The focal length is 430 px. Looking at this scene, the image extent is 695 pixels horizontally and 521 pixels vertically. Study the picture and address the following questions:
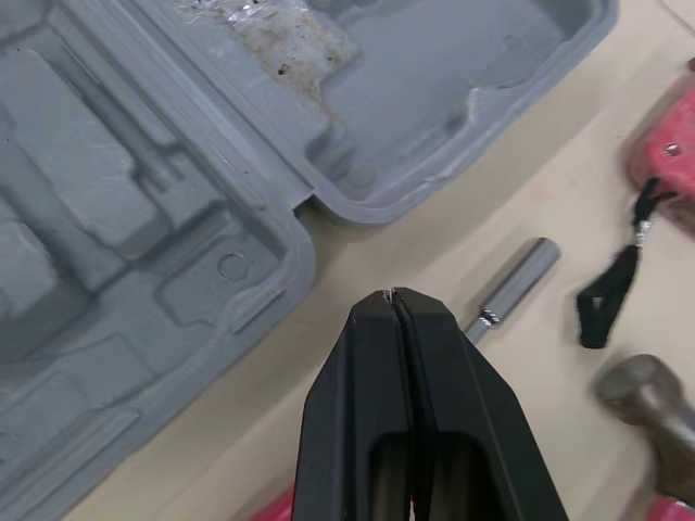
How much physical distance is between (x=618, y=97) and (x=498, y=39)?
46 mm

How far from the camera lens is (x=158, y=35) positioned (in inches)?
4.82

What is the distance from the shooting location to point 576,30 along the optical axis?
14.9cm

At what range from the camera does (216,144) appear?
11.4 centimetres

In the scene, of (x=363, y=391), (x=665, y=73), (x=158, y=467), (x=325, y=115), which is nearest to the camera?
(x=363, y=391)

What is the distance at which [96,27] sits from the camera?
11.7cm

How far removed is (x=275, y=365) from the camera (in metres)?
0.111

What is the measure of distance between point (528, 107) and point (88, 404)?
5.87 inches

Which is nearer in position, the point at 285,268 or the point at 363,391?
the point at 363,391

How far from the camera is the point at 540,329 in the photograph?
0.403ft

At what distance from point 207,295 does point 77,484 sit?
5.1 cm

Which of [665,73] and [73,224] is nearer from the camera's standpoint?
[73,224]

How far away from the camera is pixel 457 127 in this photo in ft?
0.441

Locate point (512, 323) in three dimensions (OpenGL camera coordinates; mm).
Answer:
(48, -17, -123)

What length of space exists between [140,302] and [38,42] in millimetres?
79

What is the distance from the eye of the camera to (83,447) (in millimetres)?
99

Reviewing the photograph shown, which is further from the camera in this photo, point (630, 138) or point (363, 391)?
point (630, 138)

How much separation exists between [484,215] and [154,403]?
104mm

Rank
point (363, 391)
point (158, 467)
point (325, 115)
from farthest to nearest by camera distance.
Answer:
point (325, 115), point (158, 467), point (363, 391)

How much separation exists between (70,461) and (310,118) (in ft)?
0.353

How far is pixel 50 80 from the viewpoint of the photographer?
0.115 m

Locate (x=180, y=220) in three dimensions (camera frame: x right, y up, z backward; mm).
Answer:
(-42, 11, -107)

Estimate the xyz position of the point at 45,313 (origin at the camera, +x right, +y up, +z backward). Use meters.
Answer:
(-0.071, -0.011, -0.099)
